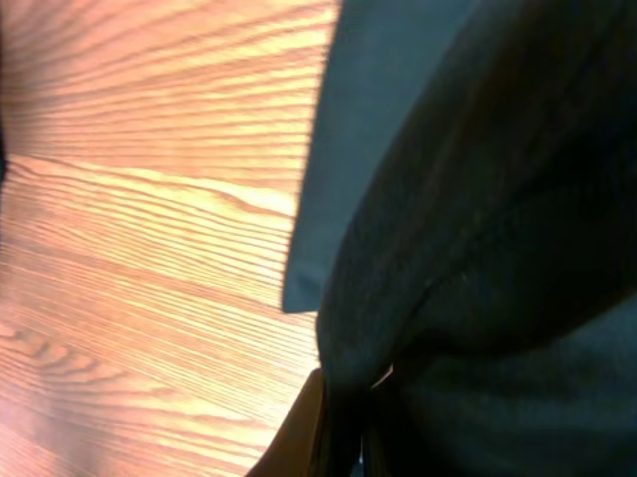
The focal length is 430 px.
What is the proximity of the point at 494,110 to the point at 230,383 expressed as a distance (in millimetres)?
245

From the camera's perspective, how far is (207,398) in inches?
12.67

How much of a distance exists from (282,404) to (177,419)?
0.338 ft

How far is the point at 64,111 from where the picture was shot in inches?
12.73

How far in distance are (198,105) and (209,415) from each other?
8.69 inches

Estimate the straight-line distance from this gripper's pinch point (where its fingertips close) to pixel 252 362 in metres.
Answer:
0.212

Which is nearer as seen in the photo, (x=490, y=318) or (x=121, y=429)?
(x=490, y=318)

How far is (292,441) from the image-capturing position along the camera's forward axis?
0.062 m

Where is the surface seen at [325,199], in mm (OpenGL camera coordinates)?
(5, 22, -246)

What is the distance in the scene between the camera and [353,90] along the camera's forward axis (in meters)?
0.227

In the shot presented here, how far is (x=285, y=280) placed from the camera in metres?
0.269

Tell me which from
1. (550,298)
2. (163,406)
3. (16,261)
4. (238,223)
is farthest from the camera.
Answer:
(16,261)

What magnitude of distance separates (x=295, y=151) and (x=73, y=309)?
0.249 meters

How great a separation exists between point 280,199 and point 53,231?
0.215 metres

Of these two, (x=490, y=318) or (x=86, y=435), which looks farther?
(x=86, y=435)

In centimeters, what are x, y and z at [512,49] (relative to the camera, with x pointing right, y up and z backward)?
(8.7, 8.5, -18.5)

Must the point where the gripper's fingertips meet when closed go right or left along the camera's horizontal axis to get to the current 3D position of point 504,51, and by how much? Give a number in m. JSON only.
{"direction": "right", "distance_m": 0.077}

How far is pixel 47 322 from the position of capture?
1.279 ft

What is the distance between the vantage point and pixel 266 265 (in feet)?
0.897

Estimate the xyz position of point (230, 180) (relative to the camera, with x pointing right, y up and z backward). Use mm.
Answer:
(-54, 36, -272)

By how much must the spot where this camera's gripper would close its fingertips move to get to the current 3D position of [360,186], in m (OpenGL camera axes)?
(0.017, 0.063, -0.137)

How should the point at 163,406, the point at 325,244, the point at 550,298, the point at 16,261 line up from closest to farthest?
the point at 550,298 → the point at 325,244 → the point at 163,406 → the point at 16,261

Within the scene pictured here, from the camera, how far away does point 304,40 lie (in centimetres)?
23.1

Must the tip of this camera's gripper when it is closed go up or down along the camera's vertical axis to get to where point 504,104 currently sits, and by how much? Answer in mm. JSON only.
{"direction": "up", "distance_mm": 96}

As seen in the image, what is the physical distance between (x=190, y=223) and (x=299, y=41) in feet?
0.446

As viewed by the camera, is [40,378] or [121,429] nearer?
[121,429]

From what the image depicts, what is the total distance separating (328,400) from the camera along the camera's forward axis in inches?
3.11
